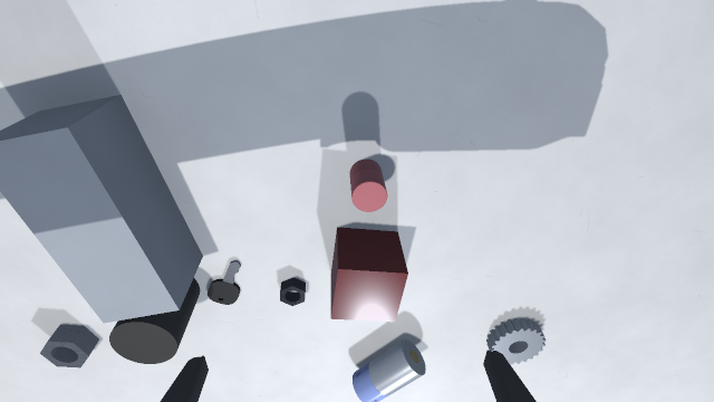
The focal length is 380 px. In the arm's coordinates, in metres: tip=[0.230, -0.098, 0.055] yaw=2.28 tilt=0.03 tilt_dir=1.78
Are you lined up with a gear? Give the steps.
Gear: at (515, 333)
Spot straight below the gripper: (339, 165)
Error right in the image ≈ 0.153 m
Error up in the image ≈ -0.161 m
Image right, in the arm's axes = (cos(yaw), sin(yaw)) = (cos(2.28), sin(2.28)) = (-0.651, 0.759)
Image up, in the arm's axes = (-sin(yaw), cos(yaw)) = (-0.759, -0.651)
Move = error right * image right + error up * image up = 0.153 * (-0.651, 0.759) + (-0.161) * (-0.759, -0.651) = (0.023, 0.221) m
New position = tip + move = (0.230, -0.098) + (0.023, 0.221) = (0.253, 0.123) m
Distance to move = sqrt(0.023^2 + 0.221^2) = 0.222 m
Lined up (within 0.02 m)? 0.222 >= 0.02, so no
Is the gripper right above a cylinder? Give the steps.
Cylinder: at (367, 185)
Spot straight below the gripper: (339, 165)
Error right in the image ≈ 0.017 m
Error up in the image ≈ 0.001 m
Image right, in the arm's axes = (cos(yaw), sin(yaw)) = (cos(2.28), sin(2.28)) = (-0.651, 0.759)
Image up, in the arm's axes = (-sin(yaw), cos(yaw)) = (-0.759, -0.651)
Move = error right * image right + error up * image up = 0.017 * (-0.651, 0.759) + 0.001 * (-0.759, -0.651) = (-0.012, 0.012) m
New position = tip + move = (0.230, -0.098) + (-0.012, 0.012) = (0.218, -0.086) m
Distance to move = sqrt((-0.012)^2 + 0.012^2) = 0.017 m
Lined up (within 0.02 m)? 0.017 < 0.02, so yes
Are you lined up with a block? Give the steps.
Block: at (367, 275)
Spot straight below the gripper: (339, 165)
Error right in the image ≈ 0.016 m
Error up in the image ≈ -0.056 m
Image right, in the arm's axes = (cos(yaw), sin(yaw)) = (cos(2.28), sin(2.28)) = (-0.651, 0.759)
Image up, in the arm's axes = (-sin(yaw), cos(yaw)) = (-0.759, -0.651)
Move = error right * image right + error up * image up = 0.016 * (-0.651, 0.759) + (-0.056) * (-0.759, -0.651) = (0.032, 0.049) m
New position = tip + move = (0.230, -0.098) + (0.032, 0.049) = (0.262, -0.049) m
Distance to move = sqrt(0.032^2 + 0.049^2) = 0.059 m
Lined up (within 0.02 m)? 0.059 >= 0.02, so no
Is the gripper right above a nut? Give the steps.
Nut: at (292, 296)
Spot straight below the gripper: (339, 165)
Error right in the image ≈ -0.039 m
Error up in the image ≈ -0.115 m
Image right, in the arm's axes = (cos(yaw), sin(yaw)) = (cos(2.28), sin(2.28)) = (-0.651, 0.759)
Image up, in the arm's axes = (-sin(yaw), cos(yaw)) = (-0.759, -0.651)
Move = error right * image right + error up * image up = -0.039 * (-0.651, 0.759) + (-0.115) * (-0.759, -0.651) = (0.113, 0.045) m
New position = tip + move = (0.230, -0.098) + (0.113, 0.045) = (0.343, -0.053) m
Distance to move = sqrt(0.113^2 + 0.045^2) = 0.122 m
Lined up (within 0.02 m)? 0.122 >= 0.02, so no
